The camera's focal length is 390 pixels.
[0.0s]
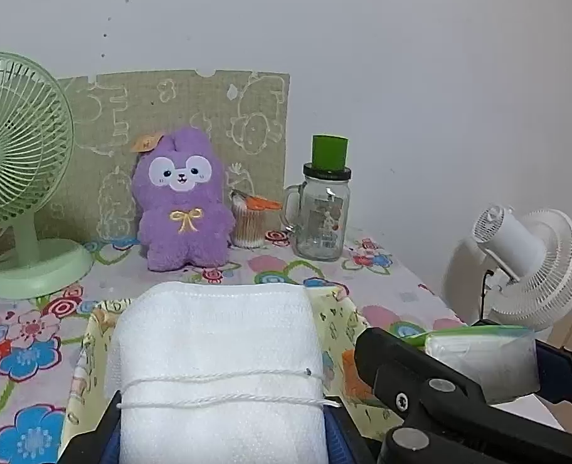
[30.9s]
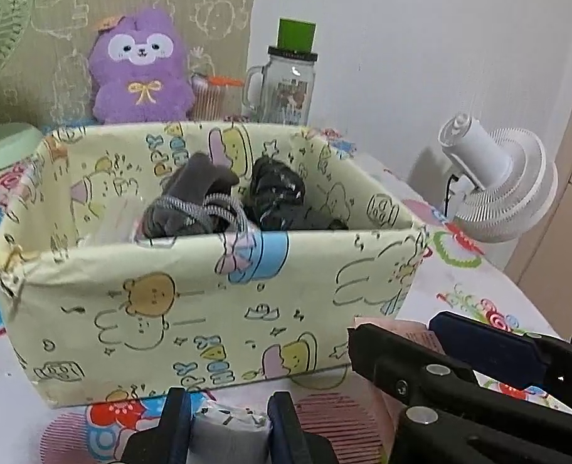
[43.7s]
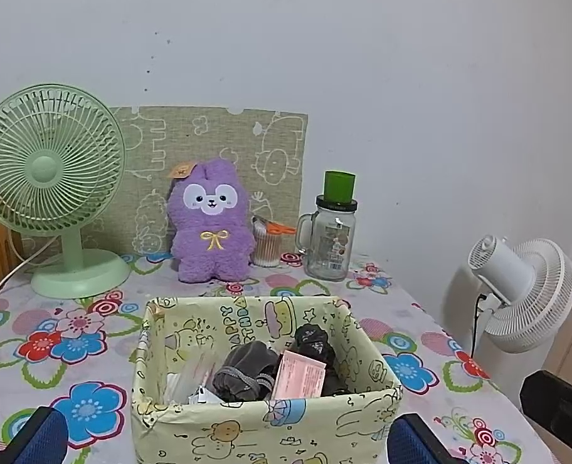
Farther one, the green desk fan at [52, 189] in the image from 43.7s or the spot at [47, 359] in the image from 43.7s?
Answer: green desk fan at [52, 189] in the image from 43.7s
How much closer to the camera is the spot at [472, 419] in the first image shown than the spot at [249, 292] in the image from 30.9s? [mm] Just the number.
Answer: 88
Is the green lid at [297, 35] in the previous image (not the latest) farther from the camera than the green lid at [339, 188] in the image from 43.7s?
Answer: no
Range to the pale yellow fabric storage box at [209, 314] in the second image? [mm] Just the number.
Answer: 155
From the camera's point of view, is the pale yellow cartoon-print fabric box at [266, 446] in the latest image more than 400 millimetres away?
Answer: no
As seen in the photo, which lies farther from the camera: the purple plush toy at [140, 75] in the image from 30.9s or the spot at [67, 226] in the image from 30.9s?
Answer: purple plush toy at [140, 75] in the image from 30.9s
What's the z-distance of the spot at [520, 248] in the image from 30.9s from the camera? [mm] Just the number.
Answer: 1185
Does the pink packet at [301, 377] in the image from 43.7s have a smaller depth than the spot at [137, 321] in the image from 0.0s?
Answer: no
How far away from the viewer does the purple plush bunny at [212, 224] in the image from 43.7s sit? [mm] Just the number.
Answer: 620
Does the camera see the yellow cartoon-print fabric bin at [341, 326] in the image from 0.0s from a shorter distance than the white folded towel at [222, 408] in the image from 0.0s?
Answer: no
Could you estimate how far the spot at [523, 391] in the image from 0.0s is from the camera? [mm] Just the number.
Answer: 110
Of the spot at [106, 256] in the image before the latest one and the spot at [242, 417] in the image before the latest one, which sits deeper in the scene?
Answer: spot at [106, 256] in the image before the latest one
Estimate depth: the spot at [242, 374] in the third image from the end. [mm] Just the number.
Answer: 99
